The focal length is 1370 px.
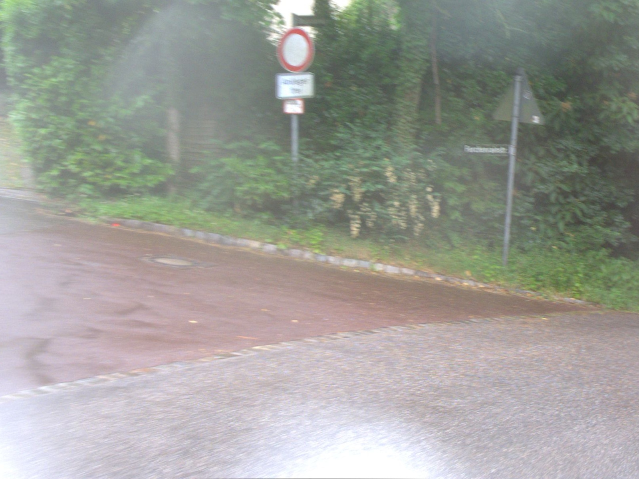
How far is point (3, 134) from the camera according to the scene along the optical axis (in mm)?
23658

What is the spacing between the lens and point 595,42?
1966 cm

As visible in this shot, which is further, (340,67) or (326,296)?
(340,67)

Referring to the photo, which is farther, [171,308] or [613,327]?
[613,327]

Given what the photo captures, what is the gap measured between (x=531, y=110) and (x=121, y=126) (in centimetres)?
560

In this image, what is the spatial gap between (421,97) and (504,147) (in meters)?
1.29

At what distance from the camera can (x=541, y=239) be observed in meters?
19.8

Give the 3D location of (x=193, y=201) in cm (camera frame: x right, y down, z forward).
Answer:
(-174, -53, 1890)

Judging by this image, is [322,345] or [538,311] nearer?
[322,345]

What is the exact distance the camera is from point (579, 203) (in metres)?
20.1

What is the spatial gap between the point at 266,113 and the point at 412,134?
2.25 meters

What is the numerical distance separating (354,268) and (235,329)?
5.52 metres

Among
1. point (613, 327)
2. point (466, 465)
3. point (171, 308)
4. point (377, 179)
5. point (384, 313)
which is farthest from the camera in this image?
point (377, 179)

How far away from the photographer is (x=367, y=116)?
19254mm

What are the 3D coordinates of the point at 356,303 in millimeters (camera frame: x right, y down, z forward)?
(416, 711, 15218)

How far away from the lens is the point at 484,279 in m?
18.4

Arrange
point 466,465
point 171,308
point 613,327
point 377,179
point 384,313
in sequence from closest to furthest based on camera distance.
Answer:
point 466,465
point 171,308
point 384,313
point 613,327
point 377,179

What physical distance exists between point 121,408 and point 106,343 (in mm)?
2381

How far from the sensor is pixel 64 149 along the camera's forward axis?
1933 cm

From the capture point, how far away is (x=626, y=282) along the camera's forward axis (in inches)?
769

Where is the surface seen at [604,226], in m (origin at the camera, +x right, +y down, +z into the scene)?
(4.20, -0.19, 20.24)

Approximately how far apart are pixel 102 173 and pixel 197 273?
4.36 m

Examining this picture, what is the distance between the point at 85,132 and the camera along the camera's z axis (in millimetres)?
19126
